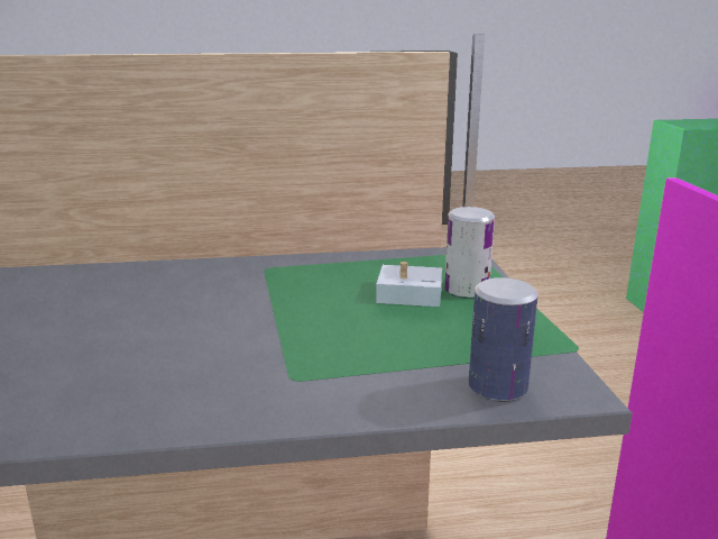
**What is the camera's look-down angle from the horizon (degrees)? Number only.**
21

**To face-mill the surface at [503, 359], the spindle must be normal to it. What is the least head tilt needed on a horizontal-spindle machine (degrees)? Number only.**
0

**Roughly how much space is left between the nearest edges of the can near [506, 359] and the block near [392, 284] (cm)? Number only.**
18.9

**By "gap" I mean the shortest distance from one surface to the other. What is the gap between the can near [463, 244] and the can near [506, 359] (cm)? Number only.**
20.9

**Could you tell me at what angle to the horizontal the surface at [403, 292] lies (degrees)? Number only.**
90

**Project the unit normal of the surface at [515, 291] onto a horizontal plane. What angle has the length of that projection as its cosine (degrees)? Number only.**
90

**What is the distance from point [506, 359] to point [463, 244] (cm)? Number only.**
28.0

